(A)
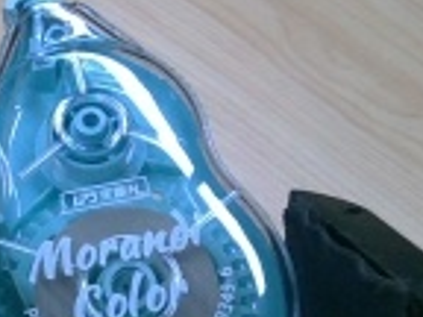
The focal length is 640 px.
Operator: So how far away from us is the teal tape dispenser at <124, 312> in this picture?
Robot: 3.1 inches
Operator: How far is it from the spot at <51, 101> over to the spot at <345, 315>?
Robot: 1.9 inches
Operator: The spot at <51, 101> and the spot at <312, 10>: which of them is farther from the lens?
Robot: the spot at <312, 10>
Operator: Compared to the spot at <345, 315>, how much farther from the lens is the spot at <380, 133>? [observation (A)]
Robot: 8.4 inches
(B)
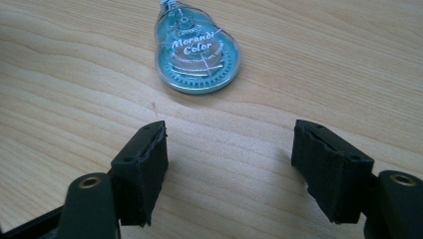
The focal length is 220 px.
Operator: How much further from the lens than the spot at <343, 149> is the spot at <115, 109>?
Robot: 2.3 inches
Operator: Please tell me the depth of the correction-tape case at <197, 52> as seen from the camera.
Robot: 4.9 inches
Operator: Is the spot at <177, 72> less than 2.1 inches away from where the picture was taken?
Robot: no
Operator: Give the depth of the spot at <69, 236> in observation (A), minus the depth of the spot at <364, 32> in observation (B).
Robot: -3.1 inches
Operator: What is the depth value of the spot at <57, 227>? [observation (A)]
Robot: 3.2 inches
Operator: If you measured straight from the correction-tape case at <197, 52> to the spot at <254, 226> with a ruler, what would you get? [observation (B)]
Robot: 3.7 inches
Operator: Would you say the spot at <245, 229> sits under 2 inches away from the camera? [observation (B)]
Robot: no
